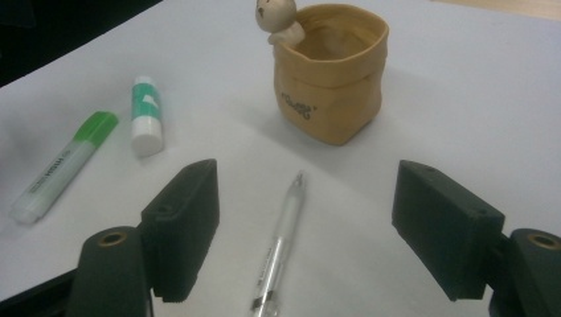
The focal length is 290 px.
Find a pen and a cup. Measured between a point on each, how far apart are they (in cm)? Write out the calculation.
Pen: at (278, 246), depth ≈ 17.3 cm
Cup: at (331, 73), depth ≈ 17.3 cm
Difference across the image ≈ 10.9 cm
Depth difference = 17.3 − 17.3 = 0.0 cm
Total distance = √(difference across the image² + depth difference²) = √(10.9² + 0.0²) = 10.9 cm
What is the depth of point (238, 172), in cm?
22.7
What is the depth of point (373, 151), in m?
0.216
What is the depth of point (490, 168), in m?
0.191
